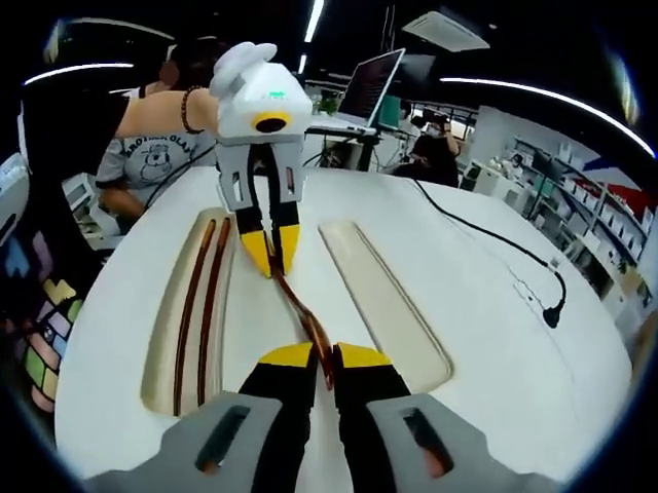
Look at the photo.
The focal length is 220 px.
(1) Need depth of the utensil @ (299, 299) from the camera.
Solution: About 18.5 cm
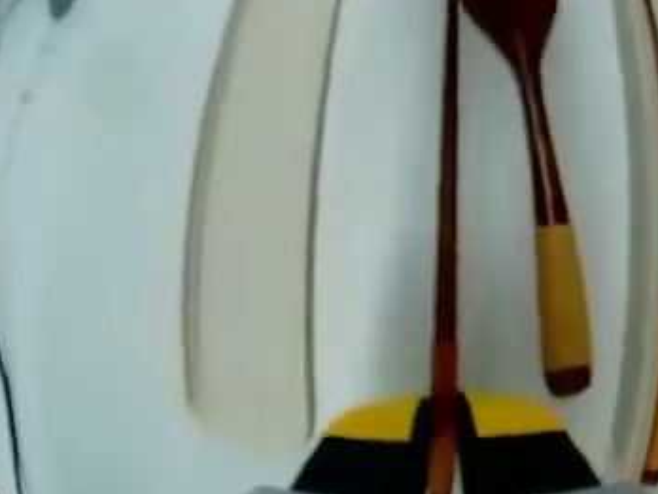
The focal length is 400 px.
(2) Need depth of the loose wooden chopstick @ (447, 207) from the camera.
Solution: About 11.6 cm
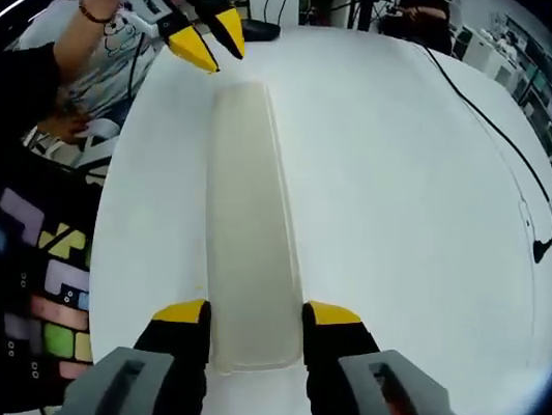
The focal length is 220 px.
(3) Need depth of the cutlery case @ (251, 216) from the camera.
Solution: About 12.3 cm
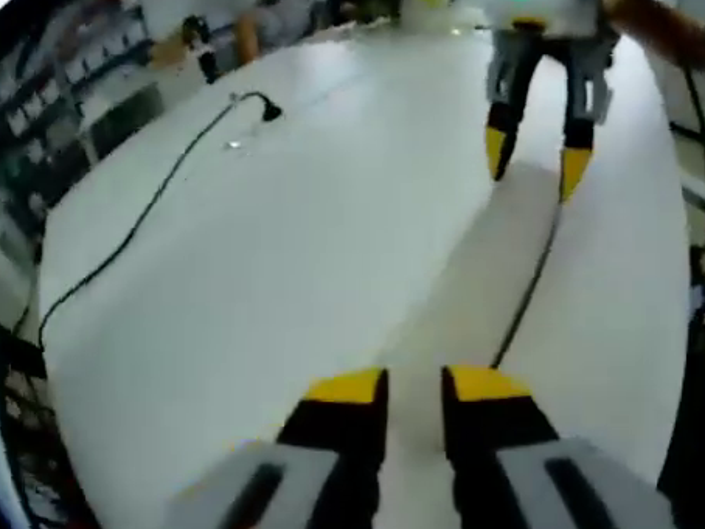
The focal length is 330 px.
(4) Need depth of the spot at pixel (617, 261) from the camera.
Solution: About 18.6 cm
